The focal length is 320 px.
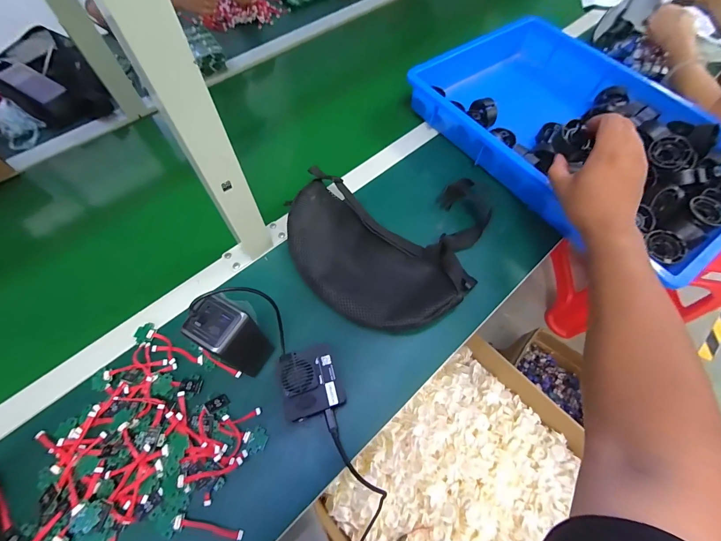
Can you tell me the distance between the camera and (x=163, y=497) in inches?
13.86

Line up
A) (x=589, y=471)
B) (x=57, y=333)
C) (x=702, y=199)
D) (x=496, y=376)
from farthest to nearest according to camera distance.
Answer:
1. (x=57, y=333)
2. (x=496, y=376)
3. (x=702, y=199)
4. (x=589, y=471)

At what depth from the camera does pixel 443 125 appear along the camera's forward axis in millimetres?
606

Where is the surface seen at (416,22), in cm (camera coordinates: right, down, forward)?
(17.8, -79.2, 102.7)

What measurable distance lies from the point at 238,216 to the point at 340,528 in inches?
27.54

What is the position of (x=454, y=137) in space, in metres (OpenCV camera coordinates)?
(0.175, -0.248, 0.601)

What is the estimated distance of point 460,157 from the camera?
0.595 m

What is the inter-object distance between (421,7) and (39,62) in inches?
39.34

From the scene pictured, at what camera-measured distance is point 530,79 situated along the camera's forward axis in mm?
718

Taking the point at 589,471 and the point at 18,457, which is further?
the point at 18,457

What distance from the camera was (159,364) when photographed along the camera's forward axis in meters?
0.419

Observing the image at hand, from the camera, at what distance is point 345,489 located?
71.7 centimetres

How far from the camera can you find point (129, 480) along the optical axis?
0.348m

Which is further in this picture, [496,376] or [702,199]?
[496,376]

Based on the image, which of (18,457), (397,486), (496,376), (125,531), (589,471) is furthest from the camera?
(496,376)

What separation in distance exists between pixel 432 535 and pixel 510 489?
0.202 m

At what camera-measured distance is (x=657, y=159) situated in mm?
508

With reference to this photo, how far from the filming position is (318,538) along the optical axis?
495mm

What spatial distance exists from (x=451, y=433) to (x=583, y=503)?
0.585 meters

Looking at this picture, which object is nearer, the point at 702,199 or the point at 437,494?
the point at 702,199

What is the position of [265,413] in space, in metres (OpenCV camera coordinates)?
(-0.116, 0.175, 0.393)

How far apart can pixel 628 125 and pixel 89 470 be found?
721mm

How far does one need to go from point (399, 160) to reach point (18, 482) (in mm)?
675
